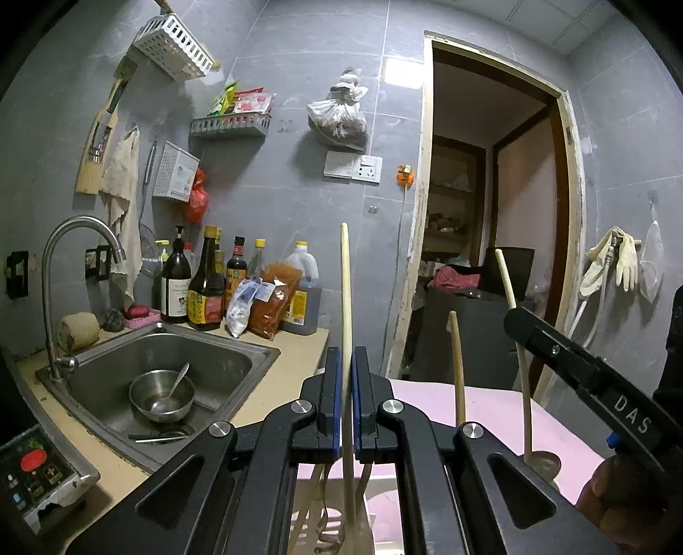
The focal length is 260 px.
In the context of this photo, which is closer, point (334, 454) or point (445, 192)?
point (334, 454)

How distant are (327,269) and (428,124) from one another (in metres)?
0.598

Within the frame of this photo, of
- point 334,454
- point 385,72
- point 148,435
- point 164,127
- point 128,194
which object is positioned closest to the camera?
point 334,454

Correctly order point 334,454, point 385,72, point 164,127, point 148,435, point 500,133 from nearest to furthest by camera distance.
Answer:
1. point 334,454
2. point 148,435
3. point 164,127
4. point 385,72
5. point 500,133

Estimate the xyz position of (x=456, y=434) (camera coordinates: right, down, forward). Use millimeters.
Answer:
(36, 46, 67)

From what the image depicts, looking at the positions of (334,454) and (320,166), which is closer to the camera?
(334,454)

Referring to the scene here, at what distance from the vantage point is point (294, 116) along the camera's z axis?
72.6cm

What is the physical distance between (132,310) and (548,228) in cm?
179.4

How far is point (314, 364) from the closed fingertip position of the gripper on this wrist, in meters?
0.432

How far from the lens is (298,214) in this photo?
2.514 ft

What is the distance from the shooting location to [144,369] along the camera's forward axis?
478 millimetres

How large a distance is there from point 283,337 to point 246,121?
2.098 feet

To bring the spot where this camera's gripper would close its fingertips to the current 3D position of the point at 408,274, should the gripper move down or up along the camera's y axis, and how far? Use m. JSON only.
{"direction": "up", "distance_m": 0.076}

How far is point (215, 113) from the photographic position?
24.80 inches

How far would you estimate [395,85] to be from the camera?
697 millimetres

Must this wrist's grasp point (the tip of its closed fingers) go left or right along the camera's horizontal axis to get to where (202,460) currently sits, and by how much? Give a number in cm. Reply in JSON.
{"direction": "left", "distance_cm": 4.0}

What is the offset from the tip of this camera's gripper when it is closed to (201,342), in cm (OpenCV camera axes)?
(-33.2, 9.4, 41.3)

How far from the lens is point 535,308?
3.732 feet

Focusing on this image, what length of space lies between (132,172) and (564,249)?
1479mm

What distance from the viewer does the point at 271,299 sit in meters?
0.659

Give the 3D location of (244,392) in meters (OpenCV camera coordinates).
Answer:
(-0.159, 0.169, 0.377)

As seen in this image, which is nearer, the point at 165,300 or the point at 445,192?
the point at 165,300

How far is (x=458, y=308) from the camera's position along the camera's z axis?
1.200 meters

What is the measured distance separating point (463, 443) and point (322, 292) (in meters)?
0.739

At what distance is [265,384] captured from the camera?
1.382 feet

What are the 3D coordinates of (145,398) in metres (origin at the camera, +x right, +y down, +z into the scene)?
(-0.453, 0.252, 0.433)

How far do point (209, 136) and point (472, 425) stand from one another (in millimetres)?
958
